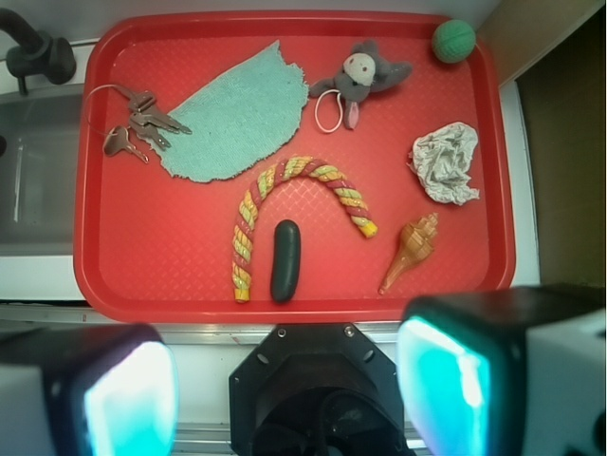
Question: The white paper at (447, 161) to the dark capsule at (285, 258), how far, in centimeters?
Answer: 18.1 centimeters

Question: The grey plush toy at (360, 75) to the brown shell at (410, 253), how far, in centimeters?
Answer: 16.9 centimeters

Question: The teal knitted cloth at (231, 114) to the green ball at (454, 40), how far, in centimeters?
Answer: 23.7 centimeters

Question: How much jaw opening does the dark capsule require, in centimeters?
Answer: 2.3 centimeters

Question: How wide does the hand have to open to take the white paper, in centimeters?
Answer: 5.6 centimeters

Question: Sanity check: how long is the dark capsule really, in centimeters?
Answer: 7.5 centimeters

